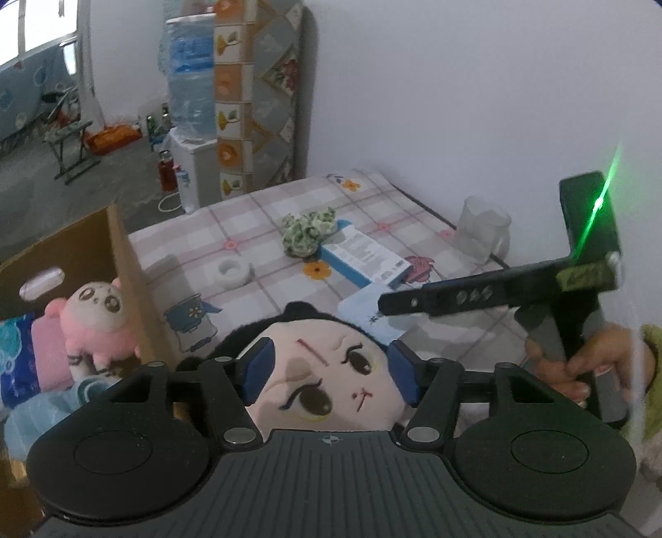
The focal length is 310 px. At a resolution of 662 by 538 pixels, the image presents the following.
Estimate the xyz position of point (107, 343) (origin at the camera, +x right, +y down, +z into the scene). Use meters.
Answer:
(-0.217, 0.067, 0.237)

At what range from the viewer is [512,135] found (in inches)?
14.57

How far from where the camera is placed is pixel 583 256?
0.447 feet

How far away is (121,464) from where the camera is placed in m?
0.04

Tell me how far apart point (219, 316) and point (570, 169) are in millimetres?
491

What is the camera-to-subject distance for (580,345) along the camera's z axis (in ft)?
0.50

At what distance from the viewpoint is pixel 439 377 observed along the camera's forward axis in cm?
8.8

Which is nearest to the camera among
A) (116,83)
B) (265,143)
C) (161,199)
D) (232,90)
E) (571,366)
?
(571,366)

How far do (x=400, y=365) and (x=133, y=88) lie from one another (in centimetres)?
252.9

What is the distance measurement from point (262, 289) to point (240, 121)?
478mm

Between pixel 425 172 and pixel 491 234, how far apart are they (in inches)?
7.70

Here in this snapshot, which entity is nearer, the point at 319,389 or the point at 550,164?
the point at 319,389

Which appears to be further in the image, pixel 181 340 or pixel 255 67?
pixel 255 67

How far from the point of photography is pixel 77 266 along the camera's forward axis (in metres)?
0.29

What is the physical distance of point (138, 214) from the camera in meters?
1.13

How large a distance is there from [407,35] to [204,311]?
1.791ft

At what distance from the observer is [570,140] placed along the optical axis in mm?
298

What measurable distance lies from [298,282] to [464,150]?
340mm

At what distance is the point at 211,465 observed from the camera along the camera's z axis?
5.2cm

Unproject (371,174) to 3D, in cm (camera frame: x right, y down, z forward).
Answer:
(7.5, -19.3, 58.5)

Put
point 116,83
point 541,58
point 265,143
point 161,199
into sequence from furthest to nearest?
point 116,83 → point 161,199 → point 265,143 → point 541,58

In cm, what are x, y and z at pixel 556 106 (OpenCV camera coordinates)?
(30.3, -22.5, 29.3)

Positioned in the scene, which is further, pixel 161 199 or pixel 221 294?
pixel 161 199
